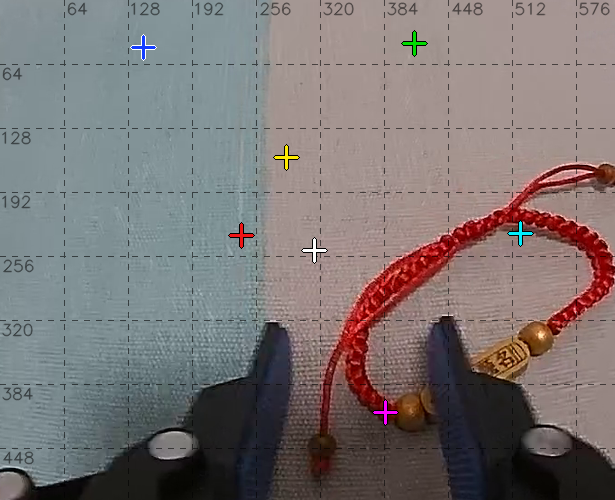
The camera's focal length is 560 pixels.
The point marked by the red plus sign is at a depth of 14cm.
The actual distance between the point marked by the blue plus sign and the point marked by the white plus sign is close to 10cm.
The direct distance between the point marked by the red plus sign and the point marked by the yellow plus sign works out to 3cm.
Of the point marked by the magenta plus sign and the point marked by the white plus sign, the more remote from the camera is the point marked by the white plus sign.
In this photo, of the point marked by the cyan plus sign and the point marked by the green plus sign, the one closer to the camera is the point marked by the cyan plus sign.
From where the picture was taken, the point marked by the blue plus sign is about 18cm away.
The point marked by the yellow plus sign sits 15cm from the camera.
